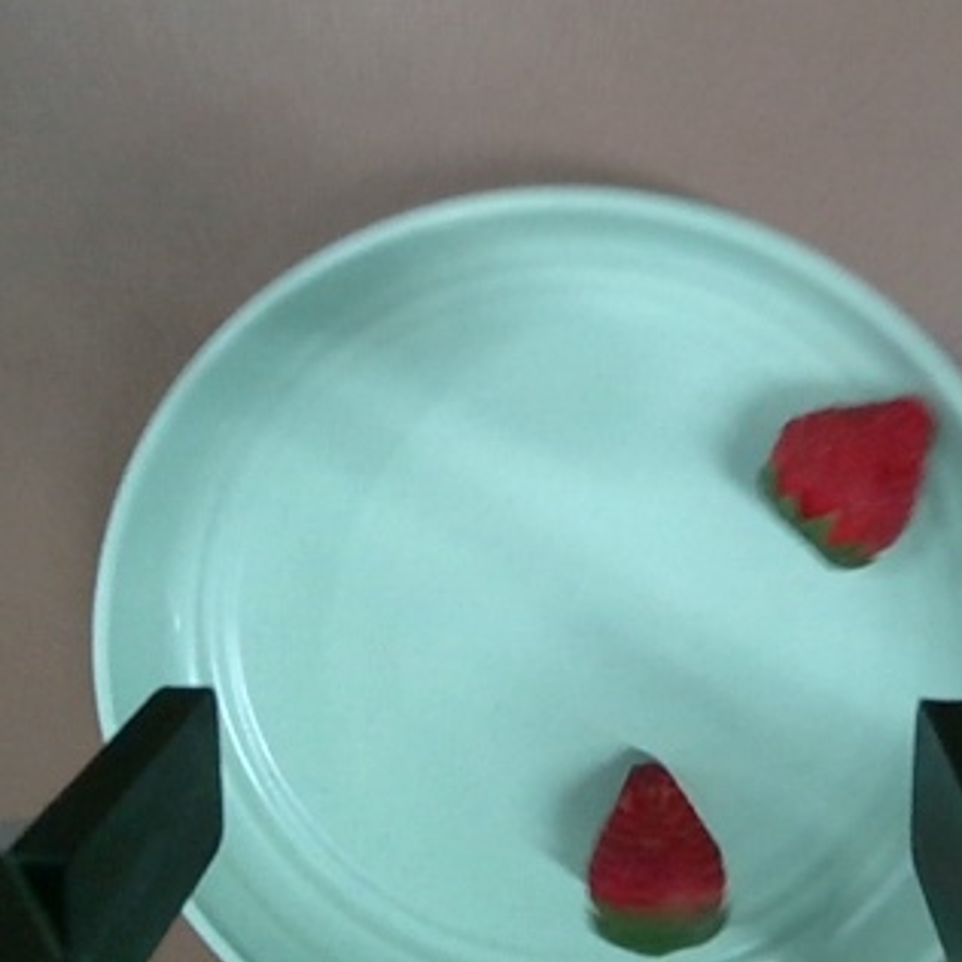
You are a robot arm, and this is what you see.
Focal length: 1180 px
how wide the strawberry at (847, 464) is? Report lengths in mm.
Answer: 29 millimeters.
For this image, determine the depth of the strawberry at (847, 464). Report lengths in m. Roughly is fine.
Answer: 0.23 meters.
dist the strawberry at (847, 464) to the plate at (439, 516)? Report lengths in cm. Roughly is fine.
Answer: 9 centimeters.
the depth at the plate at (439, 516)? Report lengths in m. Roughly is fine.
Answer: 0.26 meters.
